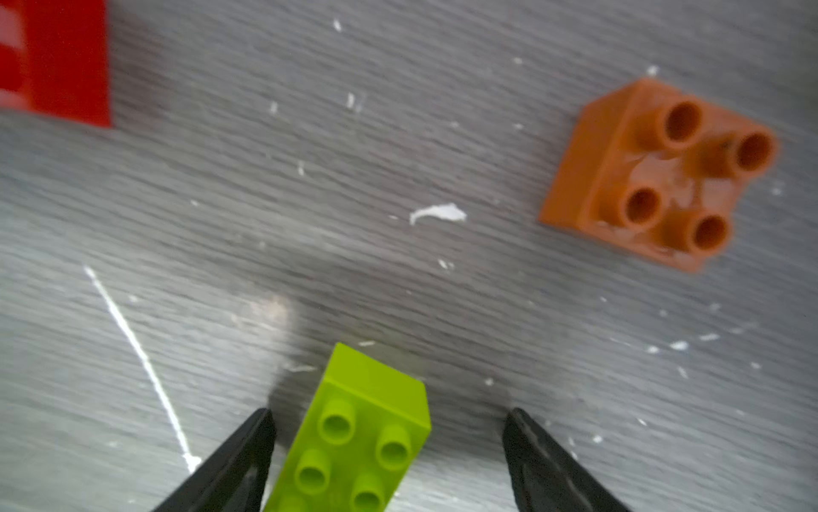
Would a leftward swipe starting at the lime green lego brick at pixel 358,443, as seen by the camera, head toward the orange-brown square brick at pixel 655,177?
No
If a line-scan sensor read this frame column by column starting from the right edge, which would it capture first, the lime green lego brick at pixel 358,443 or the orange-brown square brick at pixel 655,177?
The orange-brown square brick
